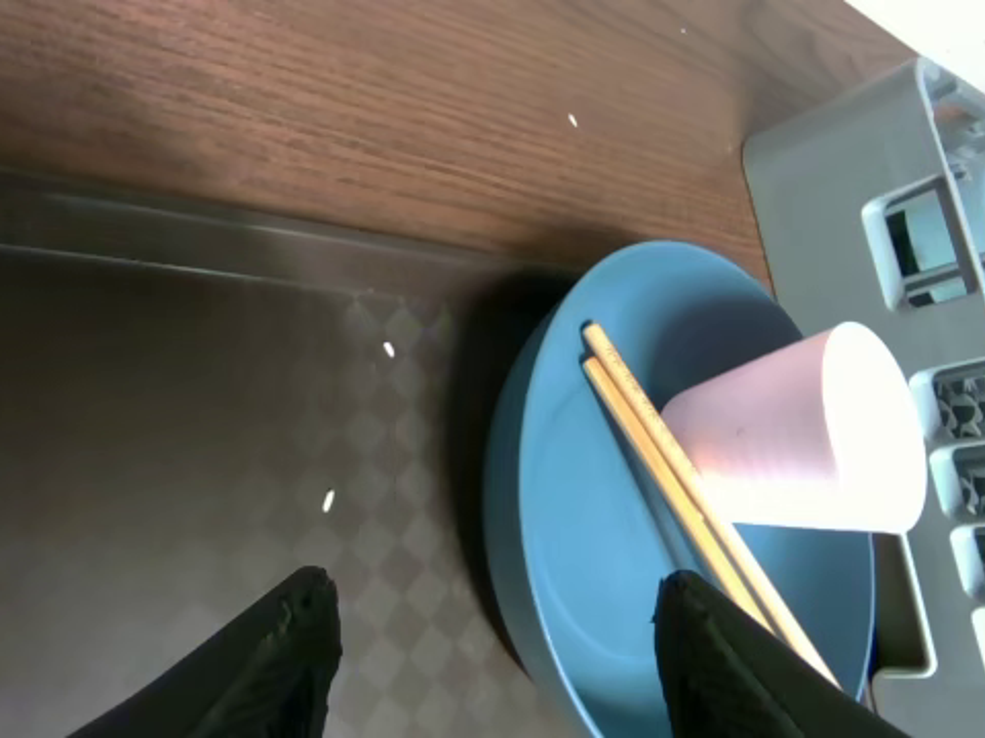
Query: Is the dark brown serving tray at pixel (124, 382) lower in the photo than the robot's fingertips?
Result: no
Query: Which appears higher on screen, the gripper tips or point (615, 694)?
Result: the gripper tips
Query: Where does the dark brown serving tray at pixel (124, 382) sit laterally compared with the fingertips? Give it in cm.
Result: left 9.9
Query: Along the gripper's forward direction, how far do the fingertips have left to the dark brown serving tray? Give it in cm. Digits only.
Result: 8.7
